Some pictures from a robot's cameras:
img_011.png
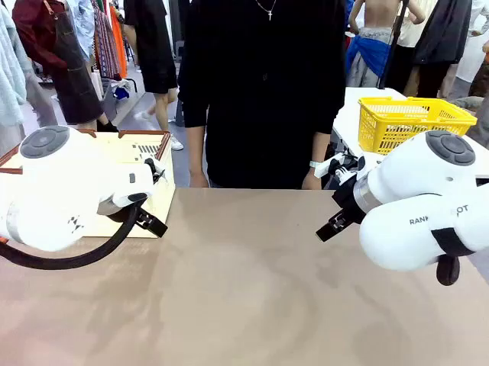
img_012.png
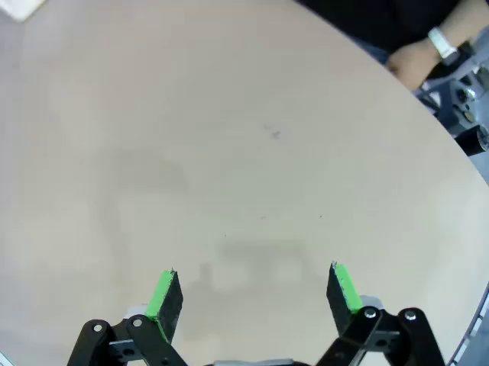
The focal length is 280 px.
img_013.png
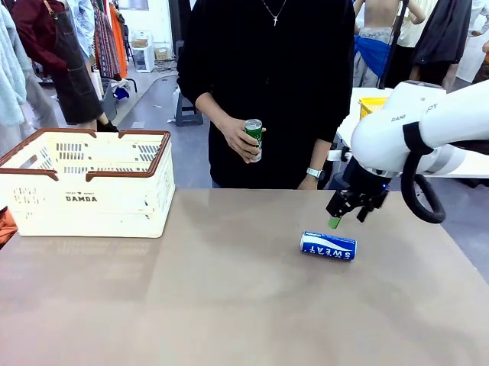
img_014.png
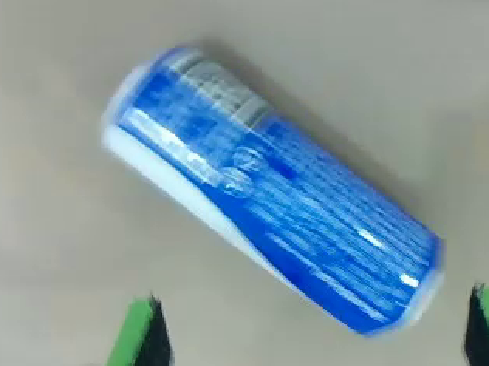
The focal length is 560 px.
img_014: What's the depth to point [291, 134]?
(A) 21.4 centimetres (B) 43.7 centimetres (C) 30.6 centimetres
(A) 21.4 centimetres

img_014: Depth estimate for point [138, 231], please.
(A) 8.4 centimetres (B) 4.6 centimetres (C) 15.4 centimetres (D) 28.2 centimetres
(D) 28.2 centimetres

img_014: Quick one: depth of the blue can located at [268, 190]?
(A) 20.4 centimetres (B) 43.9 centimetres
(A) 20.4 centimetres

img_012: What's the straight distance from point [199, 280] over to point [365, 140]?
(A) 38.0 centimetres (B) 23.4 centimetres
(B) 23.4 centimetres

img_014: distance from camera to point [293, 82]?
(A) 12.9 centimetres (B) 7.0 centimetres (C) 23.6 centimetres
(C) 23.6 centimetres

